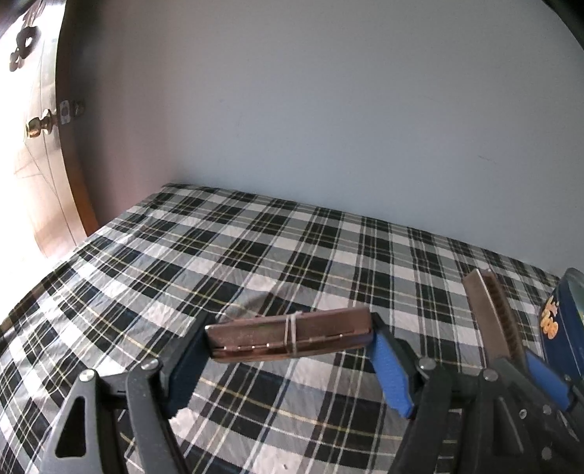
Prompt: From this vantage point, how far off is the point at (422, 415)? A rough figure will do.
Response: It's about 5 centimeters away.

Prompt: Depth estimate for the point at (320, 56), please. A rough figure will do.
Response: I'd say 25 centimeters.

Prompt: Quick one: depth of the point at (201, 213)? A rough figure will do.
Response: 33 centimeters.

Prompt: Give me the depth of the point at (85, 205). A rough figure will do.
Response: It's roughly 41 centimeters from the lens.

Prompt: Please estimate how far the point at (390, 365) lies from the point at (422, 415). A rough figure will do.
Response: Just about 3 centimeters.

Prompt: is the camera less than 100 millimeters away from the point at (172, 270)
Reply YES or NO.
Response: NO

